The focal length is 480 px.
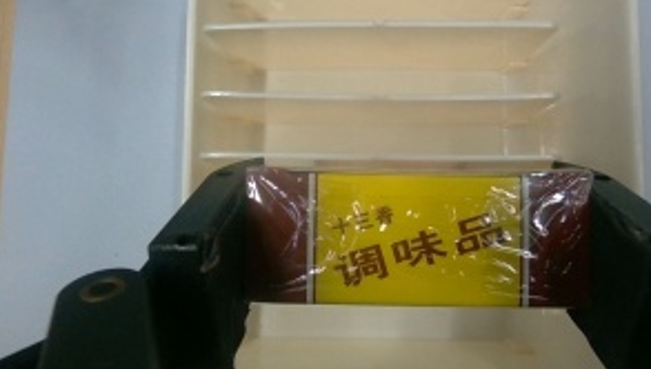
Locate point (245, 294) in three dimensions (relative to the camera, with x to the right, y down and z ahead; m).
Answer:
(-0.014, 0.019, 0.086)

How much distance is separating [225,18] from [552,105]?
13.2 centimetres

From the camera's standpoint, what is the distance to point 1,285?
0.783 feet

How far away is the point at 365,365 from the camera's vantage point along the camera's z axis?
189 mm

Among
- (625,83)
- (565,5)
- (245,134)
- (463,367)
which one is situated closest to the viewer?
(625,83)

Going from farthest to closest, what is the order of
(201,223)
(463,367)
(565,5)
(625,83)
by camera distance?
(463,367)
(565,5)
(625,83)
(201,223)

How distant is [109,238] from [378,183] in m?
0.193

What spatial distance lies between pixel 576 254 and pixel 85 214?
0.223 metres

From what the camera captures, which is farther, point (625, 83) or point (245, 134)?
point (245, 134)

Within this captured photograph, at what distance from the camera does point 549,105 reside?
167 mm

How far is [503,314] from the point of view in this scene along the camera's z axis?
0.211m

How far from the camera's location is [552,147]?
0.553 ft

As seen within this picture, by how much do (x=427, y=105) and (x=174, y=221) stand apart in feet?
0.380

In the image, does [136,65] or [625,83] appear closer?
[625,83]

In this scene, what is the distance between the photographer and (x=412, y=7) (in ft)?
0.674

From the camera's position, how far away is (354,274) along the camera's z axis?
3.27 inches

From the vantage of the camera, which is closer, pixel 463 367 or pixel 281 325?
pixel 463 367

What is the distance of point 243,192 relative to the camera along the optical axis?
0.086 meters

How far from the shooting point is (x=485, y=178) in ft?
0.262

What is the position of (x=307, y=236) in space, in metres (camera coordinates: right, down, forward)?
(-0.003, 0.009, 0.084)

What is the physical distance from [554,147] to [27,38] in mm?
248

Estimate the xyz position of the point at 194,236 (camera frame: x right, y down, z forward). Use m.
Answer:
(-0.019, 0.008, 0.072)
